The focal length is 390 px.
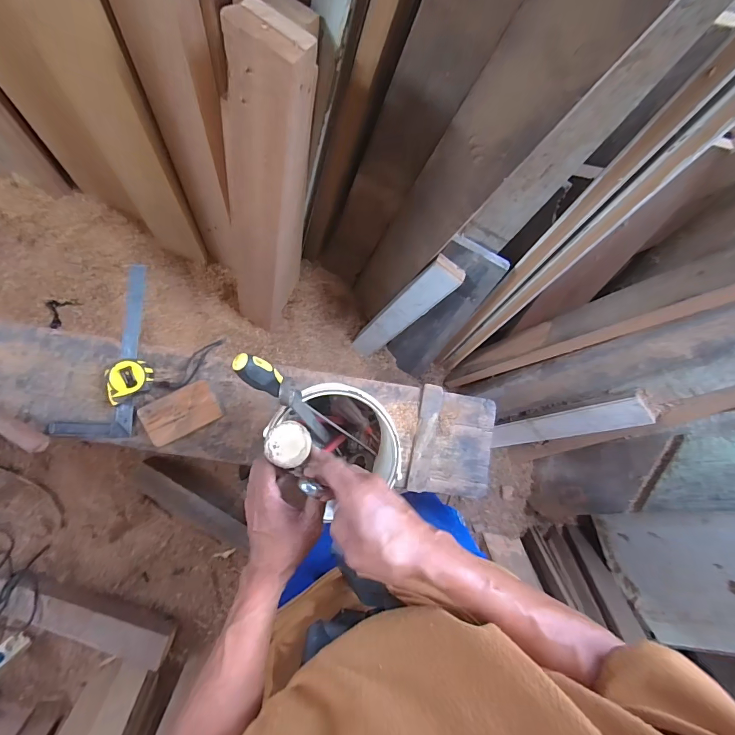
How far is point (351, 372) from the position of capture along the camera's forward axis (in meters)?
1.218

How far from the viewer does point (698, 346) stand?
718mm

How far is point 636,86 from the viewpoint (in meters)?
0.478

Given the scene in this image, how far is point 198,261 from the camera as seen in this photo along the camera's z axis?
1073mm

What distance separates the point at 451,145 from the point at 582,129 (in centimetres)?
17.8

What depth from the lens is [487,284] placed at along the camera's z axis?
2.700ft

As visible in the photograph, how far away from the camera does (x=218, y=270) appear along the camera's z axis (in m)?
1.099

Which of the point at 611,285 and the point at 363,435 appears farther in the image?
the point at 611,285

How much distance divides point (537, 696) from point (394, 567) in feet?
0.450

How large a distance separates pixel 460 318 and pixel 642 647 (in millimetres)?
737

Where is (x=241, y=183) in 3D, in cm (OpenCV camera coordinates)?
(-21.1, -30.7, 64.6)

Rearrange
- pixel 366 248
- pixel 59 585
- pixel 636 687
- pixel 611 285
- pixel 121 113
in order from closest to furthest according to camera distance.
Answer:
pixel 636 687 < pixel 121 113 < pixel 611 285 < pixel 366 248 < pixel 59 585

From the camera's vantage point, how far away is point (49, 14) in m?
0.509

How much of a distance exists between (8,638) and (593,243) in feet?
6.046

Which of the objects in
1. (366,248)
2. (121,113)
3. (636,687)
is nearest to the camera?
(636,687)

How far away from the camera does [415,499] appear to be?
0.767 m

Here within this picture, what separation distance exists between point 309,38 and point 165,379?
1.784ft

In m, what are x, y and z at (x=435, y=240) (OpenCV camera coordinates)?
(0.132, -0.248, 0.753)

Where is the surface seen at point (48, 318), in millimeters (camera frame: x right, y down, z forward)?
(-796, -123, 963)

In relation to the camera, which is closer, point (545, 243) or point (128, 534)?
point (545, 243)

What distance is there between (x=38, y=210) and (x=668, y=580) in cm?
181.8

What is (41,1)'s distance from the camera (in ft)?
1.628

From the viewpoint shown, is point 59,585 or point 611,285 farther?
point 59,585
